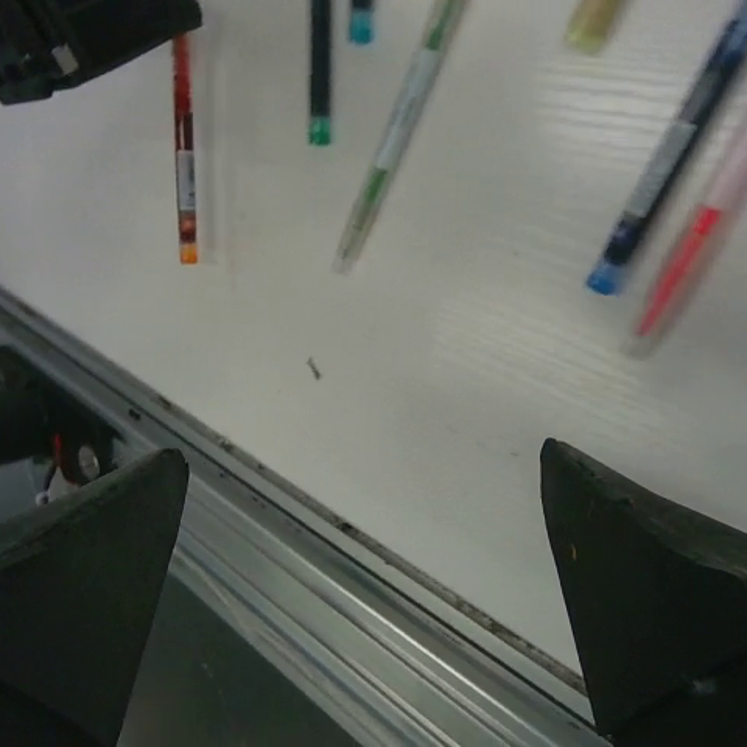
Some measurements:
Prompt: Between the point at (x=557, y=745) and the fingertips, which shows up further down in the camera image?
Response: The point at (x=557, y=745)

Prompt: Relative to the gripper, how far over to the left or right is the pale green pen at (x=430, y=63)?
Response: Right: 24 millimetres

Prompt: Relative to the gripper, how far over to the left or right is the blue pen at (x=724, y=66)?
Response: Right: 103 millimetres

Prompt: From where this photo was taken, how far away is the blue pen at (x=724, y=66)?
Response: Roughly 172 millimetres

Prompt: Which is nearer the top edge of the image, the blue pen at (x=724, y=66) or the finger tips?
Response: The blue pen at (x=724, y=66)

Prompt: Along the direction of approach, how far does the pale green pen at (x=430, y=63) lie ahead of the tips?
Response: Roughly 160 millimetres

